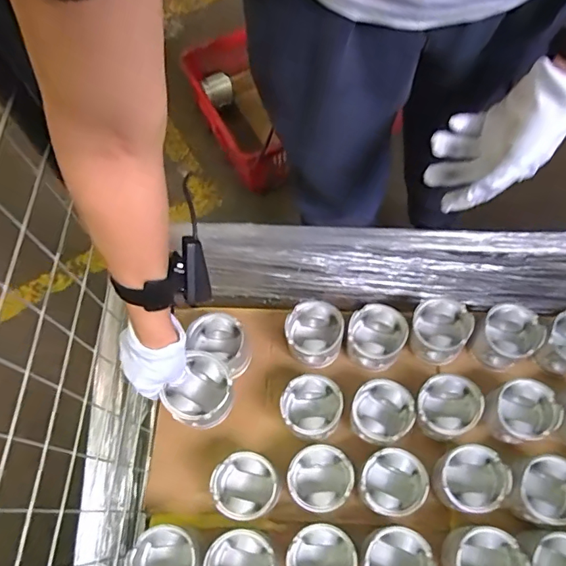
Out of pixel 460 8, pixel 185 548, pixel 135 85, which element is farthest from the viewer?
pixel 185 548

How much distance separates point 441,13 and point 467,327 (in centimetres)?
46.8

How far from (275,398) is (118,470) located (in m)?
0.256

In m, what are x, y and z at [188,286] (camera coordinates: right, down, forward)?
(-0.099, 0.008, 0.512)

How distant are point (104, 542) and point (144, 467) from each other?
15.6 centimetres

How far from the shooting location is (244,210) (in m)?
1.299

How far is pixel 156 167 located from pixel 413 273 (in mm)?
463

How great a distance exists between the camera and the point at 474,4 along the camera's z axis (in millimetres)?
419

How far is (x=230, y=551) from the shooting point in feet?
2.102

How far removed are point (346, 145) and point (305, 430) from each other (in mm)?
398

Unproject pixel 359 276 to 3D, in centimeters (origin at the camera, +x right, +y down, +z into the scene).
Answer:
(12.5, -0.5, 74.9)

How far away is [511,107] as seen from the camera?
454 millimetres

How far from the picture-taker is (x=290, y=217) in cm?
132.6

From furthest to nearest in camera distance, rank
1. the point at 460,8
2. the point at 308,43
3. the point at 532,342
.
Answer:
the point at 532,342 > the point at 308,43 > the point at 460,8

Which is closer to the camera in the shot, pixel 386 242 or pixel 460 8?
pixel 460 8

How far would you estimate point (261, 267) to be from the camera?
2.486 feet

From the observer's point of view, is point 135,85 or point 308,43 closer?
point 135,85

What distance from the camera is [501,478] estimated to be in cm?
61.5

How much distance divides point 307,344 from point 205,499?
0.966 ft

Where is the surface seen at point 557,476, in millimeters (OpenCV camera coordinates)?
(387, 274, 606)

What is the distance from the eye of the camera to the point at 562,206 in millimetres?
1244

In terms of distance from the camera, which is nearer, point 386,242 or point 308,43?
point 308,43

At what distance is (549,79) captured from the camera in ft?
1.327
